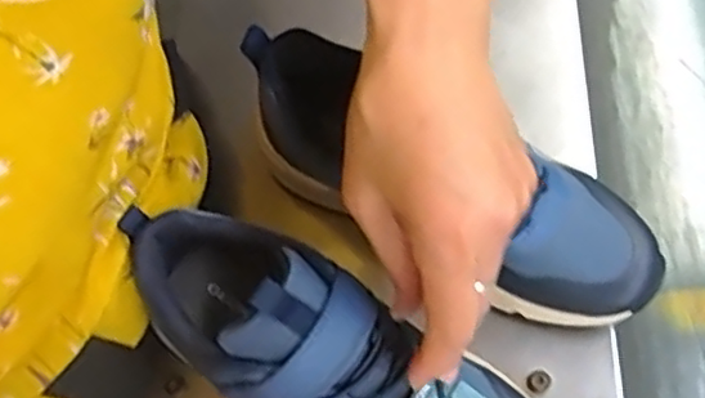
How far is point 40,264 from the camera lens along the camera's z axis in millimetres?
289

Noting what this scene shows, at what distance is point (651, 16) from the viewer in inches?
19.79

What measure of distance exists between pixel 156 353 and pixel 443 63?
241mm

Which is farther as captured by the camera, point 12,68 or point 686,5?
point 686,5

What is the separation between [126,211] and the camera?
364 millimetres

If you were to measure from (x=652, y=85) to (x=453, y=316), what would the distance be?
0.274 m

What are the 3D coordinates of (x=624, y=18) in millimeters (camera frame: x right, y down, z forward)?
(184, -122, 509)

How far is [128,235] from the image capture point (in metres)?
0.368

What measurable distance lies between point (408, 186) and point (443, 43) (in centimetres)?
5.7

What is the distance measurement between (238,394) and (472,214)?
14.6 cm

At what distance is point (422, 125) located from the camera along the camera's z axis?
0.285m

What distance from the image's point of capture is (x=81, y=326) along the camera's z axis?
0.353m

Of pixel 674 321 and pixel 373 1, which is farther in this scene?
pixel 674 321

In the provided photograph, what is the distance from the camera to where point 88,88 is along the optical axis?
275mm

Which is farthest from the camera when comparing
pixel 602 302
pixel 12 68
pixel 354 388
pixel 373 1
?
pixel 602 302

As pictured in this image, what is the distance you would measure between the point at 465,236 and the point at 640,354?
206mm

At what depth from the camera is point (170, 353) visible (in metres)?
0.432

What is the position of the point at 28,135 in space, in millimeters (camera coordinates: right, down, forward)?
(-102, -19, 257)

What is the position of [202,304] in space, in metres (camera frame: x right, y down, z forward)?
(-0.079, 0.057, 0.416)

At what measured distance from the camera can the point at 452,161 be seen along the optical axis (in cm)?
28.0

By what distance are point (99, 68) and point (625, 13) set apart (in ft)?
1.199

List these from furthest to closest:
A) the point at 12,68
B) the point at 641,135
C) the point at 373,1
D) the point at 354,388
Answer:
1. the point at 641,135
2. the point at 354,388
3. the point at 373,1
4. the point at 12,68
